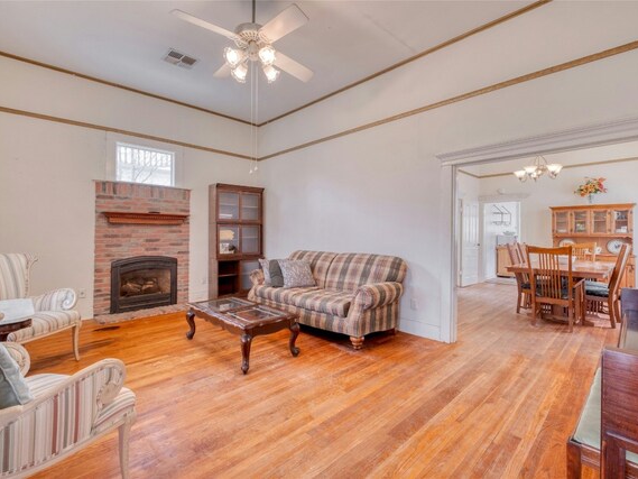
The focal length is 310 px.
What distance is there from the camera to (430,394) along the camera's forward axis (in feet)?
7.62

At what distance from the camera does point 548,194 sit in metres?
7.09

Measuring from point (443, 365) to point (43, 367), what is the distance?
366cm

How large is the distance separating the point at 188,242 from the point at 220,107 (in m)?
2.39

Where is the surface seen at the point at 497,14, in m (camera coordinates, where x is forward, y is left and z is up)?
(2.93, -1.72, 2.17)

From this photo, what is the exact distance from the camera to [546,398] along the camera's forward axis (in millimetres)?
2259

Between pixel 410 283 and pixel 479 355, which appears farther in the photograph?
pixel 410 283

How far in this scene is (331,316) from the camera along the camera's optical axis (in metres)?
3.38

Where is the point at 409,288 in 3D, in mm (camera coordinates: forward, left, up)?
(3728, -1113, -604)

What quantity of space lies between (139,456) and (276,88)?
451 centimetres

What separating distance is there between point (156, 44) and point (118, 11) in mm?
530

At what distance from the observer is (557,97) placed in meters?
2.70

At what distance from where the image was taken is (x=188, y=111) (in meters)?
5.21

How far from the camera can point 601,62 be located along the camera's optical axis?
2498 mm

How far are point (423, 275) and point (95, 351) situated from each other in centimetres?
364

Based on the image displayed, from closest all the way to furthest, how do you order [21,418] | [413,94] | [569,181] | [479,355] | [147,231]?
[21,418] < [479,355] < [413,94] < [147,231] < [569,181]

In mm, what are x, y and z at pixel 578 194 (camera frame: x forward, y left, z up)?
(6657, -5682, 983)

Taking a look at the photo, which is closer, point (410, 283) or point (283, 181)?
point (410, 283)

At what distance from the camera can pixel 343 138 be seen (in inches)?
178

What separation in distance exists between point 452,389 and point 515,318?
8.86ft

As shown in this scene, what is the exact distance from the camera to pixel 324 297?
3.54 meters

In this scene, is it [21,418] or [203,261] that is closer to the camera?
[21,418]

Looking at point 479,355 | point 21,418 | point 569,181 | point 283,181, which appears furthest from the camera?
point 569,181
